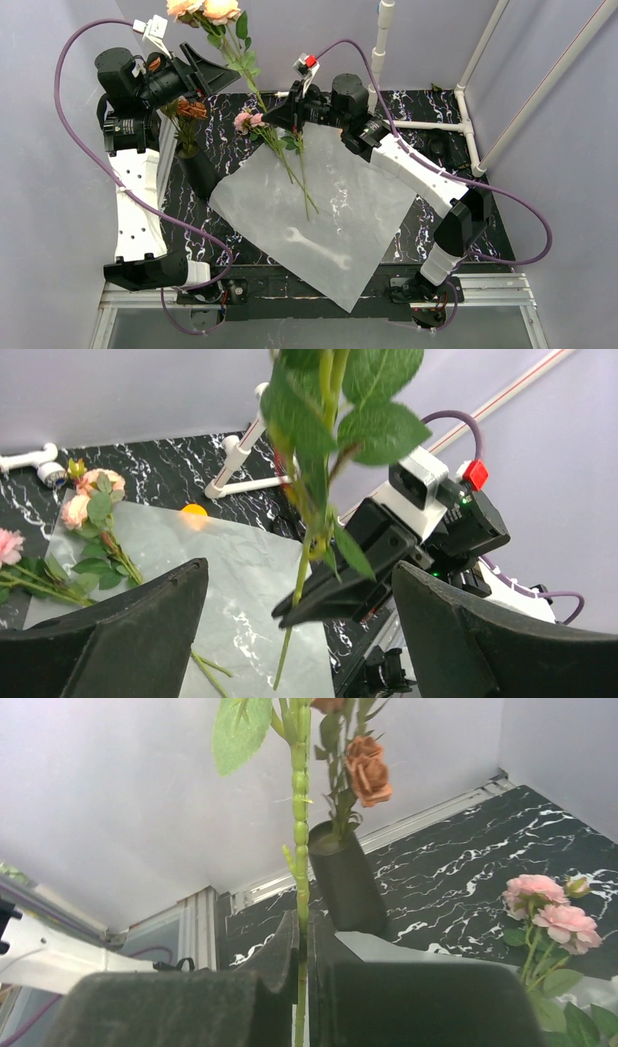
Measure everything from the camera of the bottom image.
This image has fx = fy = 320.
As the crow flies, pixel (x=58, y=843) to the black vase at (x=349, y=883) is 573 millimetres.
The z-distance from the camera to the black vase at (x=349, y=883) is 458 millimetres.
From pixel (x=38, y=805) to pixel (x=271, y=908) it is 464 millimetres.
